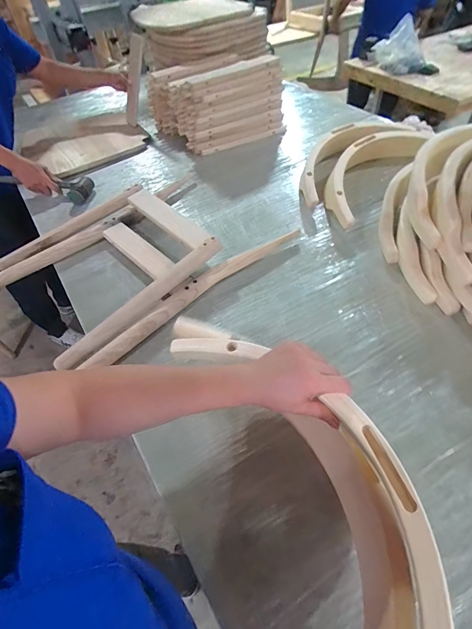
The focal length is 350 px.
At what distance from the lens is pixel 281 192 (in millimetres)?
1028

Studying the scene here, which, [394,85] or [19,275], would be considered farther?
[394,85]

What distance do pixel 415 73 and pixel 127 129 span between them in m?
1.339

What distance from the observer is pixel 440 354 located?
2.090 ft

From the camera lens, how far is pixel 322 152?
108.0cm

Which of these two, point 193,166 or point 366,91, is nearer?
point 193,166

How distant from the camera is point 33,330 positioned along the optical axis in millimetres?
1643

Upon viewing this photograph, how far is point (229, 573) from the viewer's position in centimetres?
45.9

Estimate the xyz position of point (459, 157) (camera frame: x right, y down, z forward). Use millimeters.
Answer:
(473, -333, 732)

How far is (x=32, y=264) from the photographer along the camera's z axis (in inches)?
33.31

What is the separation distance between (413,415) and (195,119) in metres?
1.067

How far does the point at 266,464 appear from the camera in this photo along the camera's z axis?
544 mm

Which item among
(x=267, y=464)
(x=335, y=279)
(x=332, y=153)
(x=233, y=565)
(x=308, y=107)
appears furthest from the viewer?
(x=308, y=107)

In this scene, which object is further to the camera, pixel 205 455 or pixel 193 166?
pixel 193 166

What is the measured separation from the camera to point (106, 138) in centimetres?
120.1

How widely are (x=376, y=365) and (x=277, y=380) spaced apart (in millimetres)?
311

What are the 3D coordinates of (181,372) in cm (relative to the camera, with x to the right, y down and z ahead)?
(-6.5, 6.9, 41.3)

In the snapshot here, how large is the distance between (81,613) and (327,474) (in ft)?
1.296

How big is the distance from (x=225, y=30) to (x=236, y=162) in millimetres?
640

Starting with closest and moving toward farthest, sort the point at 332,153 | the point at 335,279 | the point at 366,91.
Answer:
the point at 335,279 < the point at 332,153 < the point at 366,91

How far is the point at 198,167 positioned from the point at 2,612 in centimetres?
120.6

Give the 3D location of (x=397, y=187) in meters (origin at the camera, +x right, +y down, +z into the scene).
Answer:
(0.401, -0.316, 0.861)

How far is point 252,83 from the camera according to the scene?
1.169 meters
